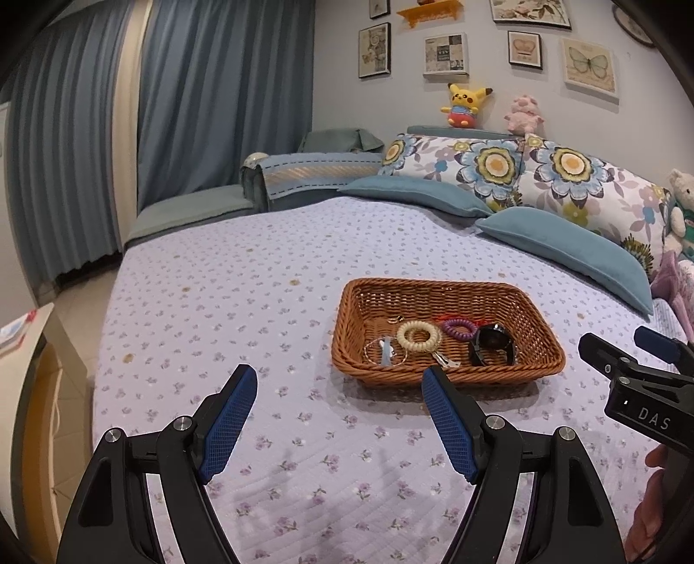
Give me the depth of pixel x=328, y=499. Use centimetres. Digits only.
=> 18.2
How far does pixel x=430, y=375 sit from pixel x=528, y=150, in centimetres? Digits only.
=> 112.8
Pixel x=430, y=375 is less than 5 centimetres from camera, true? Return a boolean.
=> false
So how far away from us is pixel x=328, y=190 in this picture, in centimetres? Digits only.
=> 118.4
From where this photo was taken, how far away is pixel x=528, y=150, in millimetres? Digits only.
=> 743
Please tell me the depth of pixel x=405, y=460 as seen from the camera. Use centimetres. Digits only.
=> 21.8
